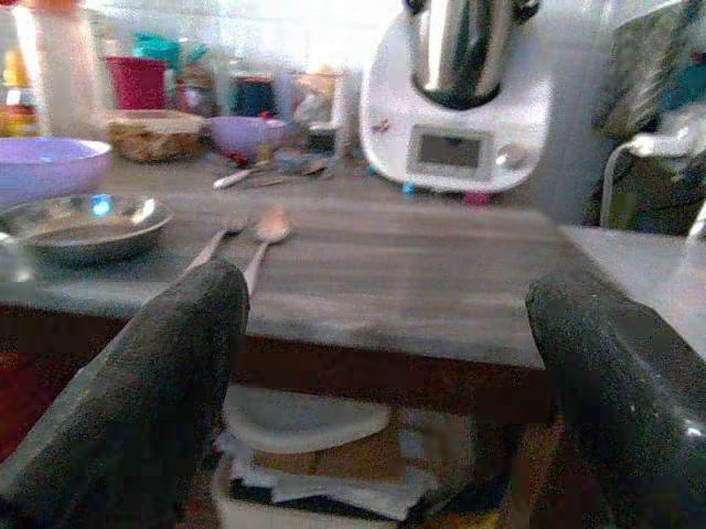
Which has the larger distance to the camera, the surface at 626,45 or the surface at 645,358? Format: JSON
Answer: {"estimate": "surface at 626,45"}
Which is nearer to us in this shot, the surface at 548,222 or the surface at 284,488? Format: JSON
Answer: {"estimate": "surface at 548,222"}
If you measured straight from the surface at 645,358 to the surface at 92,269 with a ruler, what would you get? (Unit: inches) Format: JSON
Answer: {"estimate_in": 14.8}
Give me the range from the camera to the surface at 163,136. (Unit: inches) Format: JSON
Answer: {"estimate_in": 27.3}
